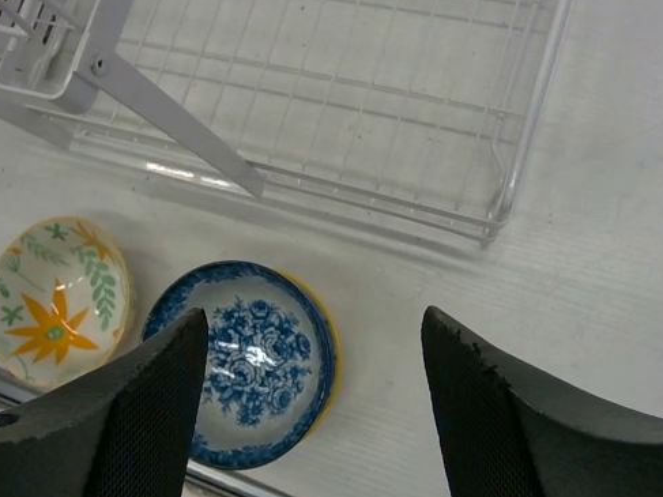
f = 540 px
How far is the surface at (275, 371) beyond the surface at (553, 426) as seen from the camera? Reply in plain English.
Roughly 278mm farther from the camera.
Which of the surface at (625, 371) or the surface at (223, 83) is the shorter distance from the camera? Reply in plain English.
Pretty sure it's the surface at (625, 371).
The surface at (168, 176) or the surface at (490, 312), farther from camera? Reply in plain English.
The surface at (168, 176) is further.
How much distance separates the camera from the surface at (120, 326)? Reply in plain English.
Depth: 391mm.
